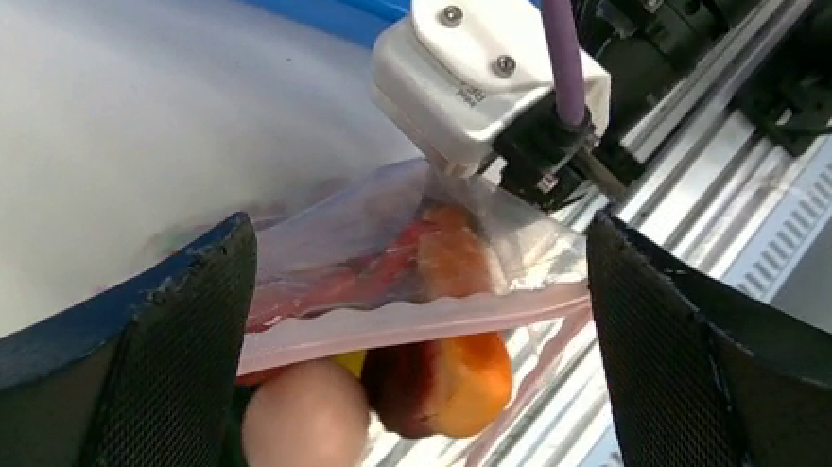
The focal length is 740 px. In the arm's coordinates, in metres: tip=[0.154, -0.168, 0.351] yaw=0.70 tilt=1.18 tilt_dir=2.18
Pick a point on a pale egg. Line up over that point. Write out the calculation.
Pale egg: pixel (305, 424)
Where the gripper would land: (320, 305)
Gap right in the image ≈ -0.016 m
Gap up in the image ≈ -0.052 m
Image right, in the arm's axes = (cos(yaw), sin(yaw)) = (cos(0.70), sin(0.70)) = (0.765, 0.644)
Image up, in the arm's axes = (-sin(yaw), cos(yaw)) = (-0.644, 0.765)
Move = gap right · image right + gap up · image up = -0.016 · (0.765, 0.644) + (-0.052) · (-0.644, 0.765) = (0.021, -0.050) m
Target = tip + move = (0.154, -0.168) + (0.021, -0.050) = (0.175, -0.218) m
Length of the move = √(0.021² + (-0.050)²) = 0.054 m
Lined up before moving (within 0.02 m)? 0.054 ≥ 0.02, so no
